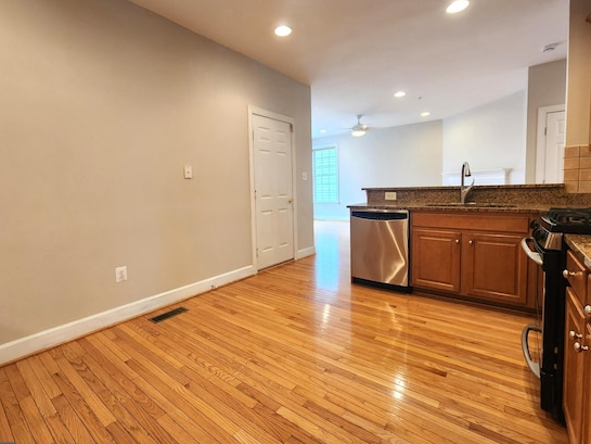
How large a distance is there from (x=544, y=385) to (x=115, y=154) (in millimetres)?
3034

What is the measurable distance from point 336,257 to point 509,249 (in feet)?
7.63

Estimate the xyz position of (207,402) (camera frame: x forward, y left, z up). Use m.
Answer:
(1.57, 0.46, -0.93)

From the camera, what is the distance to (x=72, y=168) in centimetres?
208

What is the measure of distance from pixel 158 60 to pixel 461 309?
344cm

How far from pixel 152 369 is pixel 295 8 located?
2.94m

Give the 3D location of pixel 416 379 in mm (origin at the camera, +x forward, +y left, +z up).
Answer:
(1760, -675, -876)

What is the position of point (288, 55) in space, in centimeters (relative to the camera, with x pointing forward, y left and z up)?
(341, 8, 194)

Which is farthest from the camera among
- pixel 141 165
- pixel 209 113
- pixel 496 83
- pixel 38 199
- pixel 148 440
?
pixel 496 83

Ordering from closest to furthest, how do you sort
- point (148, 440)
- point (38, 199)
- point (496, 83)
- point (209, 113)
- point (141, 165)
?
point (148, 440) < point (38, 199) < point (141, 165) < point (209, 113) < point (496, 83)

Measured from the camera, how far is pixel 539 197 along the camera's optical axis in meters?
2.70

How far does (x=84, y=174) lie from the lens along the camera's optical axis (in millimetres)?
2147

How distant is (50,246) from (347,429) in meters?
2.19

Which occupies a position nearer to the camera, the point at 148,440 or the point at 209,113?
the point at 148,440

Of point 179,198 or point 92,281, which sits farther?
point 179,198

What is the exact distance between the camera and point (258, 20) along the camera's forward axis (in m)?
2.65

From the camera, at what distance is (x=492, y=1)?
2.53 meters

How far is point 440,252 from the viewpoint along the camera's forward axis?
282cm

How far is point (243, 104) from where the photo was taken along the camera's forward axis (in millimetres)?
3413

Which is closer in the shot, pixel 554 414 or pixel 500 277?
pixel 554 414

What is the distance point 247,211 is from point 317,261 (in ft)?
4.49

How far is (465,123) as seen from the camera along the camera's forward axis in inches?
261

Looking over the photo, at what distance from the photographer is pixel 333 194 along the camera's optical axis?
9202 mm
